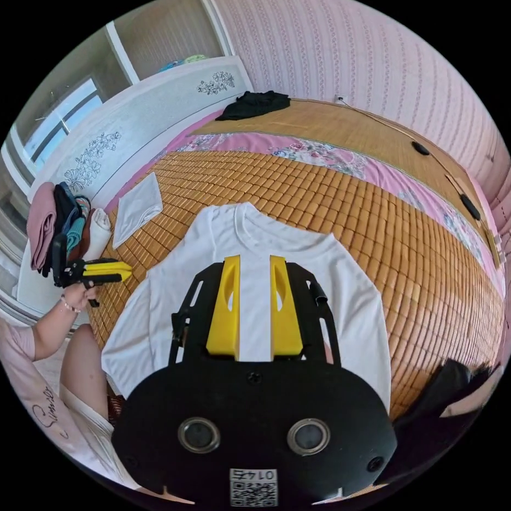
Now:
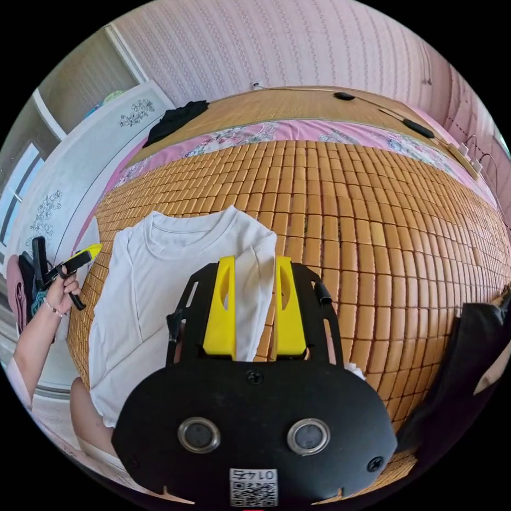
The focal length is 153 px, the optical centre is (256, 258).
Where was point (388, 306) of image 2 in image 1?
[407, 340]
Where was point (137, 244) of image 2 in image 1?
[222, 226]
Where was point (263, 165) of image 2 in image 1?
[355, 204]
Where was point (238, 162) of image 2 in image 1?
[332, 188]
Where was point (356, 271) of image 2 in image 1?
[397, 312]
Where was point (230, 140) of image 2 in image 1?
[322, 158]
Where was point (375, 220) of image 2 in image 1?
[418, 282]
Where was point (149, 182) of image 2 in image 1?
[232, 164]
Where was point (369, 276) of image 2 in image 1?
[402, 318]
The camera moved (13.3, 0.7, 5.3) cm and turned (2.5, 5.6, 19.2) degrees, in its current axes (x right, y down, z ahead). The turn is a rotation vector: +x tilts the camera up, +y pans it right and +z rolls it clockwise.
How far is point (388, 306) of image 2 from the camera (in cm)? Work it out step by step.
Match in image 1: (407, 340)
Lens distortion: too large to triangulate
Depth ≈ 13.4 cm
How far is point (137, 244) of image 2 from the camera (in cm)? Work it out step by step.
Match in image 1: (222, 226)
Lens distortion: too large to triangulate
Depth ≈ 27.1 cm
